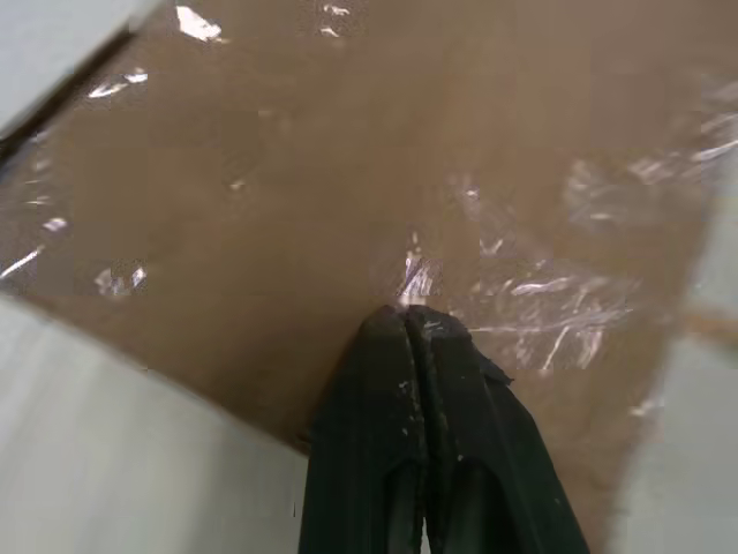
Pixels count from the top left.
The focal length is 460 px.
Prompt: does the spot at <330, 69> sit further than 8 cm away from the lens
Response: Yes

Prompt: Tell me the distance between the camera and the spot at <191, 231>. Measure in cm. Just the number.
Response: 9.5

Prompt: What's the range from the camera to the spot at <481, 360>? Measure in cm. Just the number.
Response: 7.6

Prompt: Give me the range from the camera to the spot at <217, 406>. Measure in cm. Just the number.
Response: 9.1

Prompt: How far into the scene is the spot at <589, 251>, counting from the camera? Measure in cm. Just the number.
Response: 11.5

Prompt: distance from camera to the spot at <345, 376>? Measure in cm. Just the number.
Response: 7.4

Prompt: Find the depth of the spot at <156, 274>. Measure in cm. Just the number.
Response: 9.1

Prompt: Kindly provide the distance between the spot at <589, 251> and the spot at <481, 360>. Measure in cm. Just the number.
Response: 5.8

